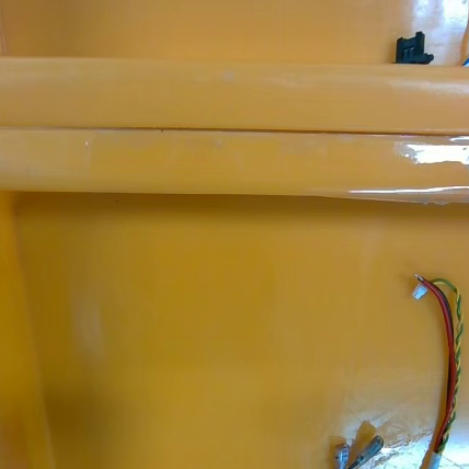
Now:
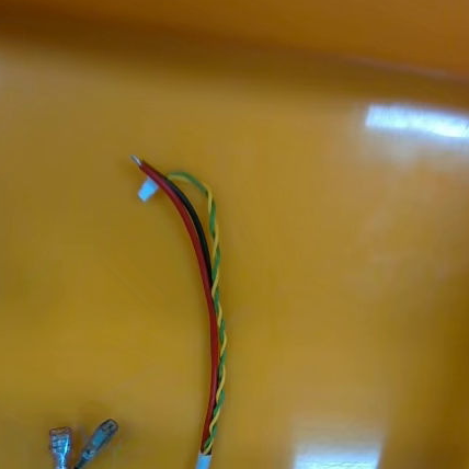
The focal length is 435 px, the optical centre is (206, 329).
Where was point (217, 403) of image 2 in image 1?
[451, 420]
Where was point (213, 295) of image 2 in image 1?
[455, 353]
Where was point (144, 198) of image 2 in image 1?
[417, 297]
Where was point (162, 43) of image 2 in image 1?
[437, 209]
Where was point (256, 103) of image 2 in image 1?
out of view
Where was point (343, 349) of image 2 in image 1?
out of view
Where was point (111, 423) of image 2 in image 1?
[378, 438]
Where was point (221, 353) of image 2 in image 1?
[455, 388]
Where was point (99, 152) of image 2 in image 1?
[391, 274]
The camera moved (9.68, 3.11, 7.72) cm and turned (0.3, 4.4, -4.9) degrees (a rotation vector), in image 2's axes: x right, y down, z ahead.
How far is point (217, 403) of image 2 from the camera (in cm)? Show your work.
In image 1: (451, 420)
Lens distortion: small
Corrected for the turn = (451, 420) rotated by (-0.3, -4.4, 4.9) degrees = (401, 437)
Shift in x = 401 - 217 = 184 px
Pixels from centre = 401 - 206 = 195 px
Depth = (focal length * move right - pixels from centre * move ahead) / shift = (435 * 9.68 - 195 * 7.72) / 184 = (4210.8 - 1505.4) / 184 = 2705.4 / 184 = 14.7 cm
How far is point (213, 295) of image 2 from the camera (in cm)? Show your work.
In image 1: (455, 353)
Lens distortion: small
Corrected for the turn = (455, 353) rotated by (-0.3, -4.4, 4.9) degrees = (410, 373)
Shift in x = 410 - 213 = 197 px
Pixels from centre = 410 - 206 = 204 px
Depth = (focal length * move right - pixels from centre * move ahead) / shift = (435 * 9.68 - 204 * 7.72) / 197 = (4210.8 - 1574.88) / 197 = 2635.92 / 197 = 13.4 cm
